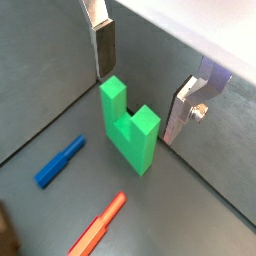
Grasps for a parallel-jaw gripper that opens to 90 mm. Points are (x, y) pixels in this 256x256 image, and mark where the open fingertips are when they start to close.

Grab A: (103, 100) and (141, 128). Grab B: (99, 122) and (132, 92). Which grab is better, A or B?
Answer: B

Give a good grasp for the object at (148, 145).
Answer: [[101, 127], [140, 100]]

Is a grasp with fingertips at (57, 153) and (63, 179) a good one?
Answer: Yes

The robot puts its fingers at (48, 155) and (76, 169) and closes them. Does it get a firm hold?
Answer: Yes

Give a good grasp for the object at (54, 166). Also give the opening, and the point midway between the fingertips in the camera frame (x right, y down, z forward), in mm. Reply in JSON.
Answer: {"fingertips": [[54, 151], [70, 176]], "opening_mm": 56, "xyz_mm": [-119, 49, 295]}

